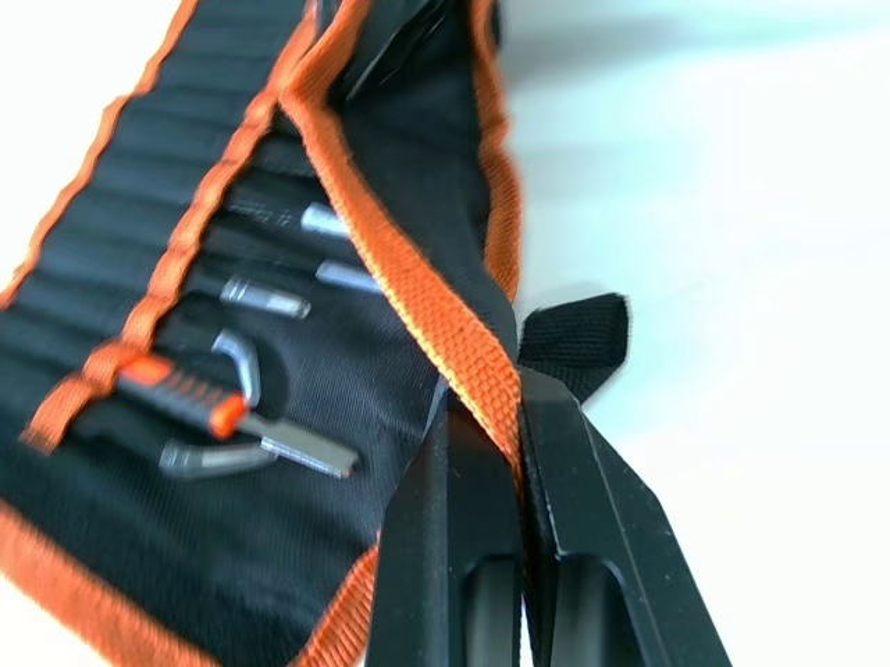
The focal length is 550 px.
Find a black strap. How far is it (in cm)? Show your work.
Position in the image: (570, 342)
Opposite edges: (540, 310), (623, 362)
Size in the image = √((623 − 540)² + (362 − 310)²) = 98 px
Physical size ≈ 2.3 cm
Depth = focal length × physical size / size in the image = 550 × 2.3 / 98 = 12.9 cm
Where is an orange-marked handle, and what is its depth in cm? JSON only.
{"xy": [174, 392], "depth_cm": 13.9}
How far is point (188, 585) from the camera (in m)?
0.122
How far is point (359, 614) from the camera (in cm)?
10.8
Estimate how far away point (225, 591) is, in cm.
12.0
